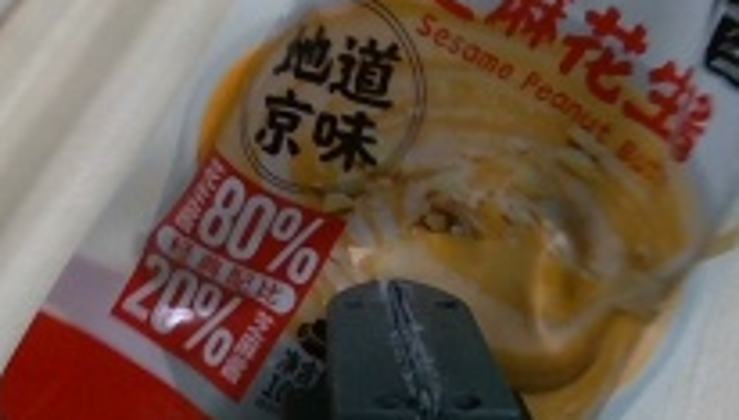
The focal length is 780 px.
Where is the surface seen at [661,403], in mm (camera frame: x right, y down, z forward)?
(61, 41, 164)

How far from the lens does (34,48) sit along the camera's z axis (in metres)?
0.182

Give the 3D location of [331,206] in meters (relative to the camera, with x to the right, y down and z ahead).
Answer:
(-0.005, 0.000, 0.097)

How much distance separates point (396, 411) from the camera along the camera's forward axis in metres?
0.067

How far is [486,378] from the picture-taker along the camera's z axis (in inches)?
2.88

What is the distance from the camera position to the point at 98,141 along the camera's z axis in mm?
171

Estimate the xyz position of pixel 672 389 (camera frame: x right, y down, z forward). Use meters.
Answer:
(0.064, 0.038, 0.166)

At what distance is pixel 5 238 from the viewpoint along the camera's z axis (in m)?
0.154

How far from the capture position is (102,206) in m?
0.162

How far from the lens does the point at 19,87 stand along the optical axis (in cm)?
17.5

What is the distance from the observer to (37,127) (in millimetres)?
170

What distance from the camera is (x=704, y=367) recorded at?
0.170 m
